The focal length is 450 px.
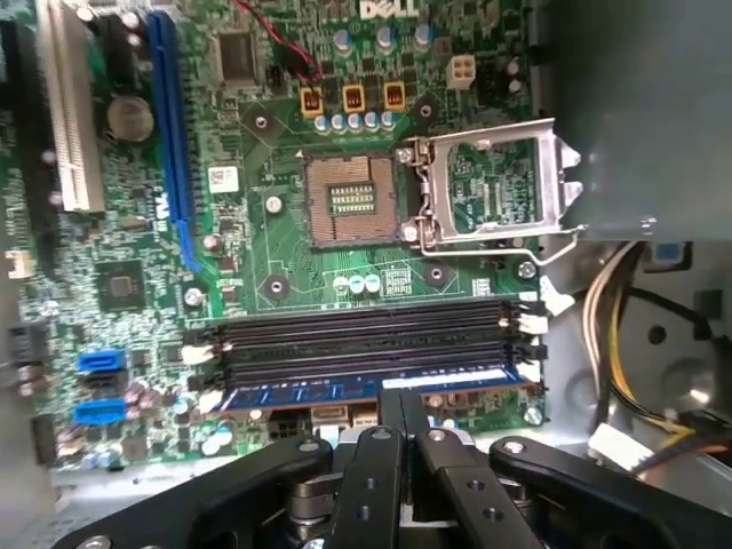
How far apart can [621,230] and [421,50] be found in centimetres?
11.7

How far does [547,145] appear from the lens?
0.187 metres

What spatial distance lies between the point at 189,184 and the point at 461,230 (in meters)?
0.126

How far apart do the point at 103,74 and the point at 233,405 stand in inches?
6.15

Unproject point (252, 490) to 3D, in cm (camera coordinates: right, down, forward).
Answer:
(-2.4, 4.4, 9.3)

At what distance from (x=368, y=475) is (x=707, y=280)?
22.4 cm

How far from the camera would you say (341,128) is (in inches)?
8.04

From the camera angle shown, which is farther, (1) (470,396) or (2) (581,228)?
(1) (470,396)

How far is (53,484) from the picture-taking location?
222mm

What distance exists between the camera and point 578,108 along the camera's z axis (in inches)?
7.32

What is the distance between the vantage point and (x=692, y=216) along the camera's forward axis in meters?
0.128

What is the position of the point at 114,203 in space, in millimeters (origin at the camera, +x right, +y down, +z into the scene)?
(-115, -35, 205)

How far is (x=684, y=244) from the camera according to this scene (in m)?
0.227

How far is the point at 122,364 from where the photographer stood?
209 mm

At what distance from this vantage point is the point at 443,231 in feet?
0.672

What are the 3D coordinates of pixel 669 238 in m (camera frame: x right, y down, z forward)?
(0.094, -0.013, 0.139)

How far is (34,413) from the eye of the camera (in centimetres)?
21.1

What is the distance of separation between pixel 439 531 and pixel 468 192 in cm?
15.8

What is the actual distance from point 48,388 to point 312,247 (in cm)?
14.2

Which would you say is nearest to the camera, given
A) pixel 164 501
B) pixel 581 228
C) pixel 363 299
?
pixel 164 501

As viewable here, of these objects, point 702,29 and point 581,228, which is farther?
point 581,228

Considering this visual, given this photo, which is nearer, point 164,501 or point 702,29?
point 164,501

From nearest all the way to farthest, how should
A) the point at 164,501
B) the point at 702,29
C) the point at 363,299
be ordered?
the point at 164,501
the point at 702,29
the point at 363,299
